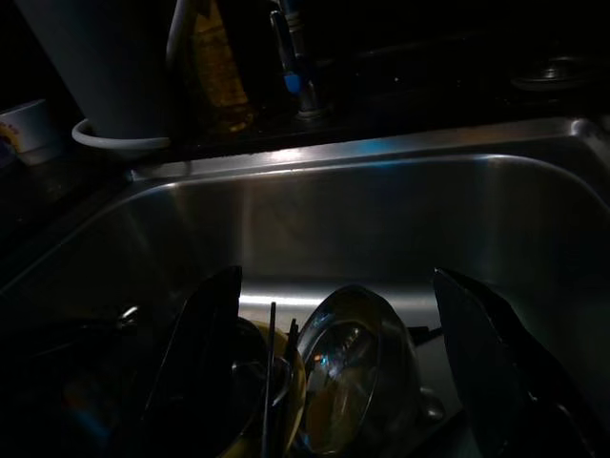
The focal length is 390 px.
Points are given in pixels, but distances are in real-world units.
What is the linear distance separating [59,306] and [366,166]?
1.118ft

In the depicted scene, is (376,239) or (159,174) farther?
(159,174)

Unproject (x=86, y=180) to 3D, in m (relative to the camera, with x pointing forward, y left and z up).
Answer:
(0.463, 0.265, 0.054)

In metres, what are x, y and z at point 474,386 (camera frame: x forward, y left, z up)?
(0.083, -0.036, -0.035)

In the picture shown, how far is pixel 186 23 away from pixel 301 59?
13.3cm

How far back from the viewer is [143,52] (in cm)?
43.0

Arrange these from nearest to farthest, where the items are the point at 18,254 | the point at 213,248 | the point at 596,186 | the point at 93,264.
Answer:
1. the point at 596,186
2. the point at 18,254
3. the point at 93,264
4. the point at 213,248

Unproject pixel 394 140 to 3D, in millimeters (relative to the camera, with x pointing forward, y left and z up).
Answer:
(380, -87, 83)

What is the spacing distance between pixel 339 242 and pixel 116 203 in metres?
0.270

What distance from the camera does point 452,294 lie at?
0.320ft

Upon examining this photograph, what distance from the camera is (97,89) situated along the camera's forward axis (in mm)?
425

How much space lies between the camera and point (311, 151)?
409 mm

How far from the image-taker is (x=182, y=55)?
44.5 cm

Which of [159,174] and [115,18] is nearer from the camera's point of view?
[115,18]

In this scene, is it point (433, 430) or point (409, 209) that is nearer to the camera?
point (433, 430)

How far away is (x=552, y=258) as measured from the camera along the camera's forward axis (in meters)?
0.316

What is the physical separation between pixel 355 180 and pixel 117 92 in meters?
0.282

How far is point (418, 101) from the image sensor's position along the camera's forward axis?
0.407 metres

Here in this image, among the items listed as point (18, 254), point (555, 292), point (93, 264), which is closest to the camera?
point (555, 292)

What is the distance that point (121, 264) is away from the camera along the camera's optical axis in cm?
45.6

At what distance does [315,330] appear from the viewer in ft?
1.245

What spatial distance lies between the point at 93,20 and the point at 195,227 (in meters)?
0.242

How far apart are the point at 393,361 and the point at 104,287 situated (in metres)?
0.332
